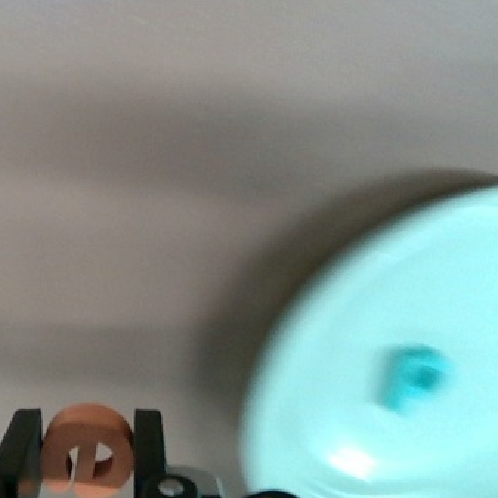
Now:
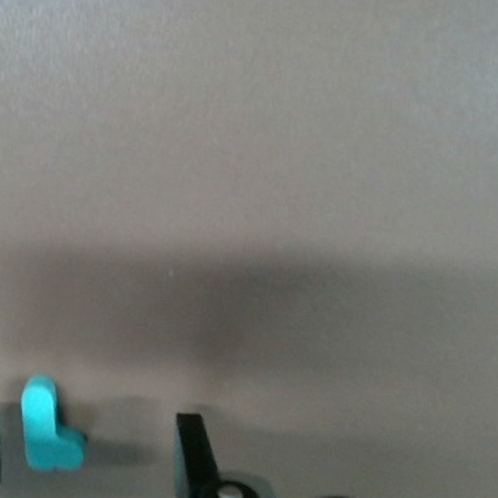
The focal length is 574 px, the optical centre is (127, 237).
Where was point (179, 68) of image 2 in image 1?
out of view
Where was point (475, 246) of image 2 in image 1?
[17, 276]
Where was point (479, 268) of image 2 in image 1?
[22, 291]
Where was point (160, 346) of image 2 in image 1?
out of view
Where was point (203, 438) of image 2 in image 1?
on the gripper
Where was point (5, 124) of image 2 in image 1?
out of view
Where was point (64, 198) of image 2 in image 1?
out of view
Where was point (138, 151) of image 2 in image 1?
out of view
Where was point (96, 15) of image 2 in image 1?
out of view
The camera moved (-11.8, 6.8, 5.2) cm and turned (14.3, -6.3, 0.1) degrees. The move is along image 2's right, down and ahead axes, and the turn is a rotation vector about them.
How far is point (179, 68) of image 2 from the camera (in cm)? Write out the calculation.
In image 1: out of view, so can't triangulate
Depth: about 15.4 cm
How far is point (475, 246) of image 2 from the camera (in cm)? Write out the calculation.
In image 1: (17, 276)
Lens distortion: small
Corrected for the turn = (17, 276) rotated by (-14.3, 6.3, -0.1) degrees = (78, 424)
Parallax in x = 78 - 475 = -397 px
Pixels from centre = 78 - 127 = -49 px
Depth = (focal length * move right - pixels from centre * move ahead) / parallax = (574 * (-11.8) - (-49) * 5.2) / (-397) = (-6773.2 - (-254.8)) / (-397) = -6518.4 / (-397) = 16.4 cm
